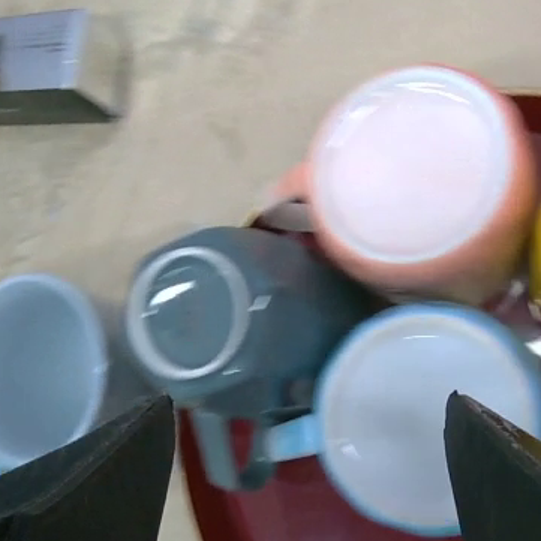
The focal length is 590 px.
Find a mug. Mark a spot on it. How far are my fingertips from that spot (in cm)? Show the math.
Where the fingertips would meet: at (307, 410), depth ≈ 14.9 cm
Mug: at (236, 313), depth ≈ 20.1 cm
Forward = object depth - fingertip depth = 20.1 - 14.9 = 5.2 cm
Right of the fingertips ≈ -2.5 cm
Down from the fingertips ≈ -2.6 cm
Total distance = sqrt(forward^2 + right^2 + down^2) = sqrt(5.2^2 + (-2.5)^2 + (-2.6)^2) = 6.3 cm
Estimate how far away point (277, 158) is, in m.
0.328
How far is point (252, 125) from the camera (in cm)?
33.5
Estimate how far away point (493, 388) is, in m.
0.191
